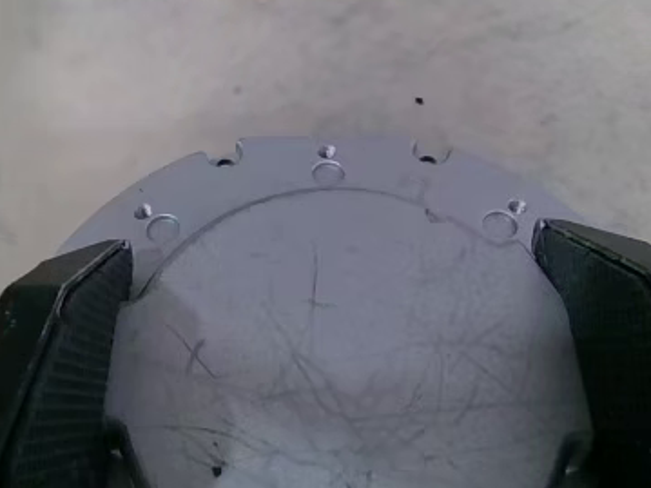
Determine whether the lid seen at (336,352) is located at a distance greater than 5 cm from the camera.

Yes

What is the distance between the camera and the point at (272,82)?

17.5 cm

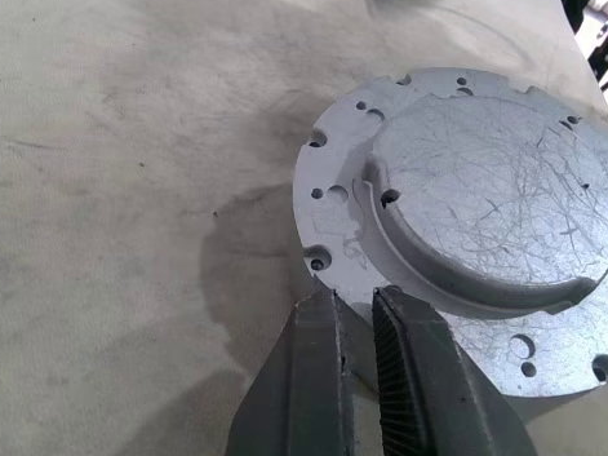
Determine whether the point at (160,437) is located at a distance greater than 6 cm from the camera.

Yes

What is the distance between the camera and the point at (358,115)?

14.4 cm

